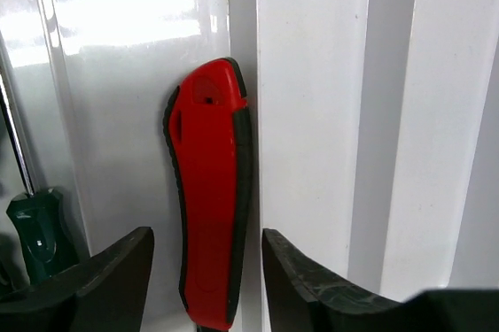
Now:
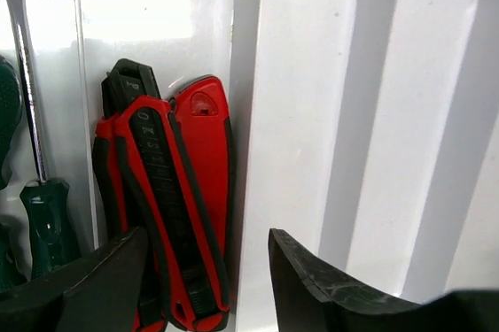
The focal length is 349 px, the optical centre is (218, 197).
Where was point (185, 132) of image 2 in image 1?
[184, 123]
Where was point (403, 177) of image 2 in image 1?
[442, 153]
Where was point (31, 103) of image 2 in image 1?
[7, 106]
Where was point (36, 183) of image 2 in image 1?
[24, 196]
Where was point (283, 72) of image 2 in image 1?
[292, 44]
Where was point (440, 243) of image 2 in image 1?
[492, 225]
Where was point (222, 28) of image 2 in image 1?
[217, 0]
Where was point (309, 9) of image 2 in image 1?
out of view
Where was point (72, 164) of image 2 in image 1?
[64, 171]
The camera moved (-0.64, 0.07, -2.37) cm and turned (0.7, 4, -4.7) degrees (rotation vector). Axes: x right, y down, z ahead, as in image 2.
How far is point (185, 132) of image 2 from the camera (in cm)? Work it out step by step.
In image 1: (184, 123)
Lens distortion: small
Without the rotation = (184, 123) rotated by (-0.7, -4, 4.7) degrees = (165, 123)
Parallax in x = 165 - 185 = -20 px
Pixels from centre = 165 - 218 = -53 px
Depth = (focal length × move right - pixels from centre × move ahead) / parallax = (349 × (-0.64) - (-53) × (-2.37)) / (-20) = (-223.36 - 125.61) / (-20) = -348.97 / (-20) = 17.4 cm
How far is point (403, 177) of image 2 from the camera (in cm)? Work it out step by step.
In image 1: (442, 153)
Lens distortion: small
Without the rotation = (442, 153) rotated by (-0.7, -4, 4.7) degrees = (411, 176)
Parallax in x = 411 - 403 = 8 px, too small to triangulate
Depth ≈ 27.0 cm
